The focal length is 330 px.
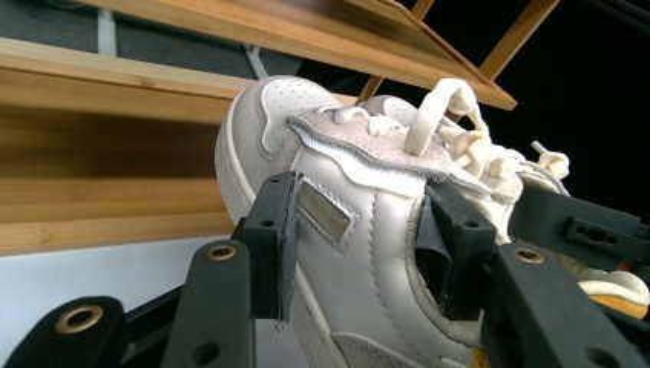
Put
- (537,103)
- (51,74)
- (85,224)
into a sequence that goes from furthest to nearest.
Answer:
(537,103) > (51,74) > (85,224)

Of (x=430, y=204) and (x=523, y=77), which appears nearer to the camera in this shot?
(x=430, y=204)

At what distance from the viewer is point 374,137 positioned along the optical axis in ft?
0.350

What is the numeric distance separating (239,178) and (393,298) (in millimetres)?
79

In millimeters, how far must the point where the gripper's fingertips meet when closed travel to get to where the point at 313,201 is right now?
21

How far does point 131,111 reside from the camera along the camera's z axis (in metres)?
0.353

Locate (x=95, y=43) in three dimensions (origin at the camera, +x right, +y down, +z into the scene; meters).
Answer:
(-0.995, -0.610, 1.431)

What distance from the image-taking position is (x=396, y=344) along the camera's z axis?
0.081 metres

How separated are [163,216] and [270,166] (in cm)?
19.9

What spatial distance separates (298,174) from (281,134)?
27 mm

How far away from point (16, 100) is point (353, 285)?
0.370 meters

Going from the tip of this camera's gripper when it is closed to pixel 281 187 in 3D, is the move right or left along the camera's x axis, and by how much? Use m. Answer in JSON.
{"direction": "left", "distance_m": 0.022}

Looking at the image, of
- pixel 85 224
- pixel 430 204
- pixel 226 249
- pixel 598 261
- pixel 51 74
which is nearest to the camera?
pixel 226 249

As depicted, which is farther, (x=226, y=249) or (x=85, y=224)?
(x=85, y=224)

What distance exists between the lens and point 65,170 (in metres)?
0.273

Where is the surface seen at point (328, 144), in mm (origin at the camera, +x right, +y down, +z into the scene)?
(1, -12, 102)

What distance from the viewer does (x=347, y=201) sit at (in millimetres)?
92

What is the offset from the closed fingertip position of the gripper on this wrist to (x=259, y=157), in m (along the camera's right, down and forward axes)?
(-0.035, -0.018, 0.014)

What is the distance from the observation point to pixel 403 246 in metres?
0.086

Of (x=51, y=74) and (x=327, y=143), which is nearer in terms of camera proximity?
(x=327, y=143)

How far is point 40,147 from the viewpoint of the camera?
0.909 feet

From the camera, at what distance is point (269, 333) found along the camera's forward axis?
26.3 centimetres

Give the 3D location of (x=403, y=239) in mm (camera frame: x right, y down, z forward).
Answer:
(20, 14, 87)

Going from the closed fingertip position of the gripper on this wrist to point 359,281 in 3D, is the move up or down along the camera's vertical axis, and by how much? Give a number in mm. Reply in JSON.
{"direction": "down", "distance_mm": 18}

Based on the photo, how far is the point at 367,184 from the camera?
9.2 cm

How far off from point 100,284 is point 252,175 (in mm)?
181
